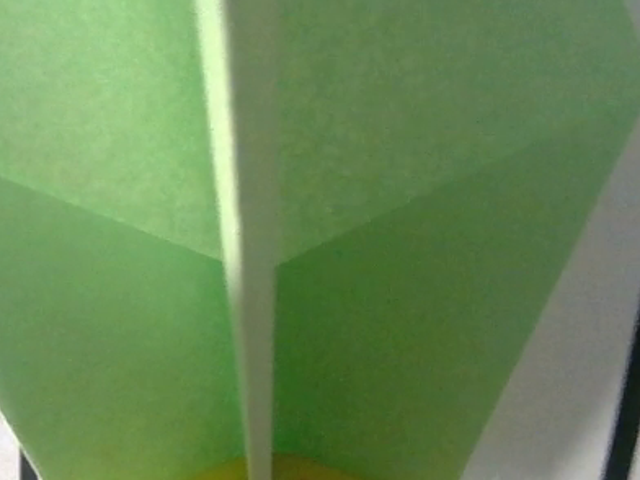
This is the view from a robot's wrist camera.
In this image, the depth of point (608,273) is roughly 10 cm.
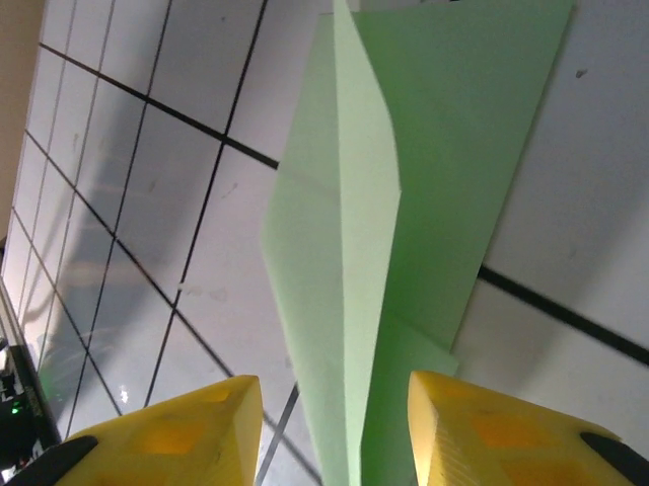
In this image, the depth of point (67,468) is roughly 6 cm.
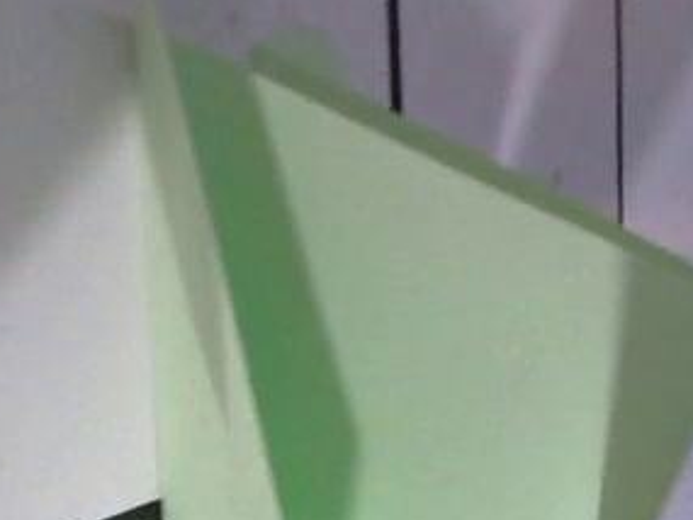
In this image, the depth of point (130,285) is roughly 13 cm.
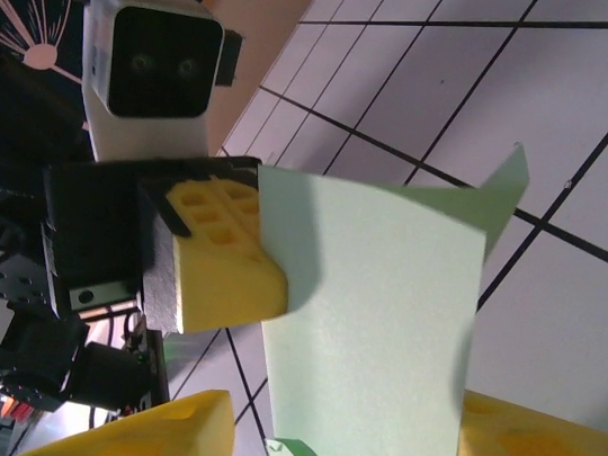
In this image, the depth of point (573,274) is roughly 18 cm.
